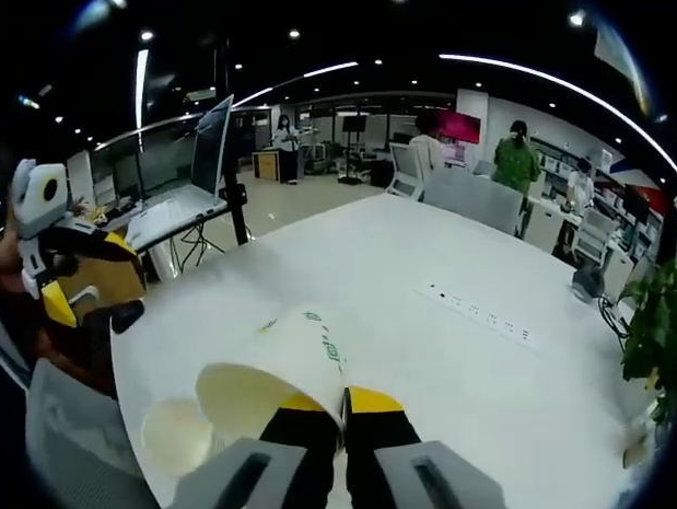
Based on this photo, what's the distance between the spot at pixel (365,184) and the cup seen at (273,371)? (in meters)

4.413 meters

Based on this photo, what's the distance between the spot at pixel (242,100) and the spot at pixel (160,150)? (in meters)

2.413 meters

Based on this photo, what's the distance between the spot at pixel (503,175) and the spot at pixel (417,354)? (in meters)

2.107 meters

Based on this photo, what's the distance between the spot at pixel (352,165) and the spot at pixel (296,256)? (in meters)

4.695 meters

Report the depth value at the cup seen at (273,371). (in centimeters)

7.3 centimeters

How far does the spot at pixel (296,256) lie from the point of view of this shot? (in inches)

22.1 inches

